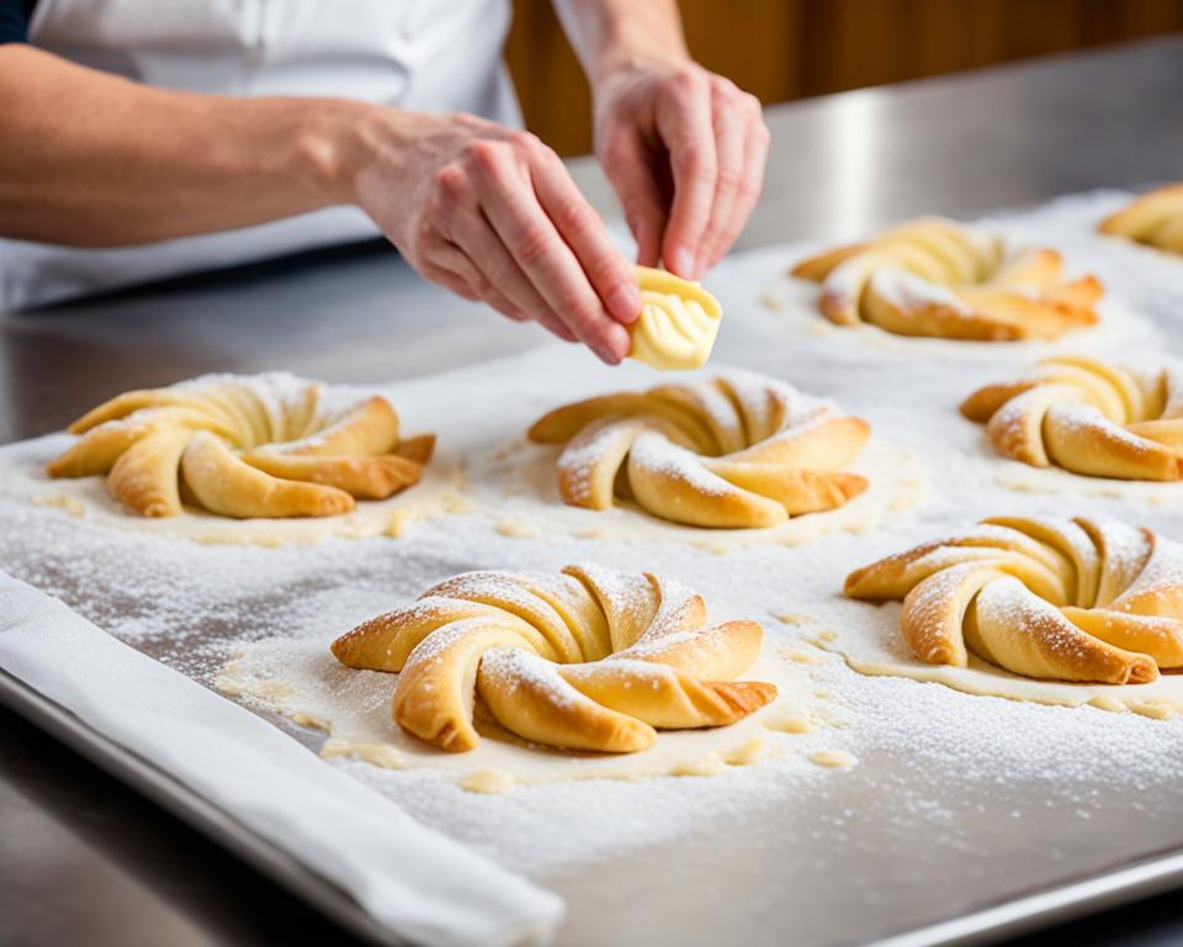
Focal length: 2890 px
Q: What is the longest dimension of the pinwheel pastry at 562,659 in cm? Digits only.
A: 15.5
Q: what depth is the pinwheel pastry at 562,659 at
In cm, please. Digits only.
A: 104.8
